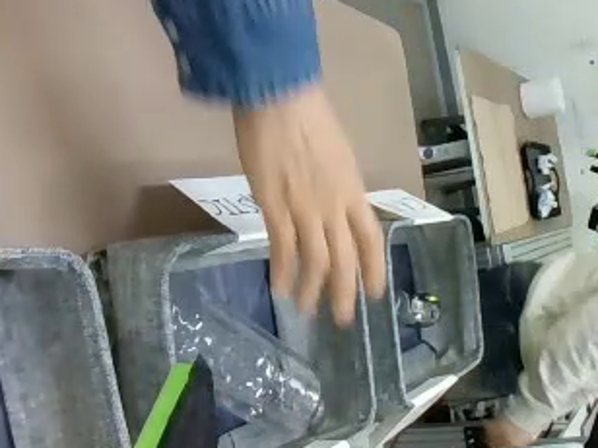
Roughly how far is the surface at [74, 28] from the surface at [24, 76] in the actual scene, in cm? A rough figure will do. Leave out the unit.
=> 7
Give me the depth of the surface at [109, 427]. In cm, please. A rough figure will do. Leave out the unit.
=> 45
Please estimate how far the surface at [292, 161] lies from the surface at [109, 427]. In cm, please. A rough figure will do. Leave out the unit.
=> 21
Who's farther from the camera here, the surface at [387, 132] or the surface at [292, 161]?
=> surface at [387, 132]
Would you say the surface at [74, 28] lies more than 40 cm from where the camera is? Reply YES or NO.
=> YES
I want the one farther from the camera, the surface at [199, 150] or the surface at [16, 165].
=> surface at [199, 150]
